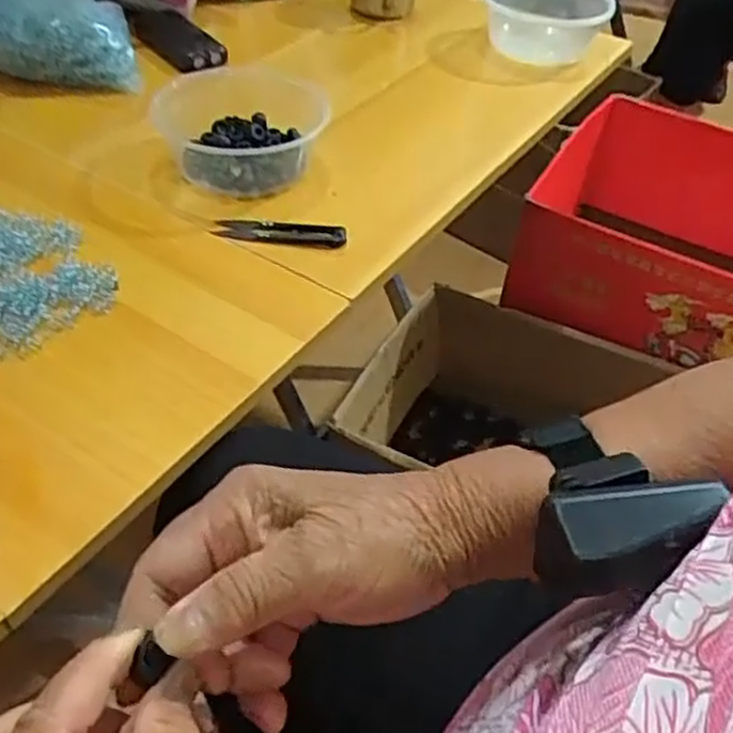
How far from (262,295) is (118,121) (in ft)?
0.863

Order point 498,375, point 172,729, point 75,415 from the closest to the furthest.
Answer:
1. point 172,729
2. point 75,415
3. point 498,375

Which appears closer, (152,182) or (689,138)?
(152,182)

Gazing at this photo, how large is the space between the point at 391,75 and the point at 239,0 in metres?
0.188

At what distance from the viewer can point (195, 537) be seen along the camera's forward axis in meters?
0.280

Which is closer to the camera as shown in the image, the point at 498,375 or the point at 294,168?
the point at 294,168

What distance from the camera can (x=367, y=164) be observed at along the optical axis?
0.927 metres

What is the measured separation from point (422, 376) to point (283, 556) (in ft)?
2.720

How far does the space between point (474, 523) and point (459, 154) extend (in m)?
0.690

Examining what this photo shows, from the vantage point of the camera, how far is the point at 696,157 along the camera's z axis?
1.073 meters

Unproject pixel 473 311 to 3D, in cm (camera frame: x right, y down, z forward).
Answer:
(14.0, -7.2, 101.3)

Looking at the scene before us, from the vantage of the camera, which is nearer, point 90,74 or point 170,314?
point 170,314

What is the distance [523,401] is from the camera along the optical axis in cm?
105.2

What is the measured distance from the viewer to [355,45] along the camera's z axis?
86.0 centimetres

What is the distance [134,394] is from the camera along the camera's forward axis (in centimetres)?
48.3

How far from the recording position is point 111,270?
1.797ft

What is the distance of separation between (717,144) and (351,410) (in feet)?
2.058

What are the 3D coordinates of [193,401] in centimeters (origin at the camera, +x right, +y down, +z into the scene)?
(-10.7, 2.1, 47.9)

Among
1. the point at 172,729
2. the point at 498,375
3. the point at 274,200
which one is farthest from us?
the point at 498,375

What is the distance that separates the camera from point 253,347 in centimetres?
51.4

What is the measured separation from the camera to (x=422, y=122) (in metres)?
0.865

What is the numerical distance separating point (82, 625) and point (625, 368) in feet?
2.226

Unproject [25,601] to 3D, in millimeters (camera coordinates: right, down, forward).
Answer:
(-170, 117, 387)
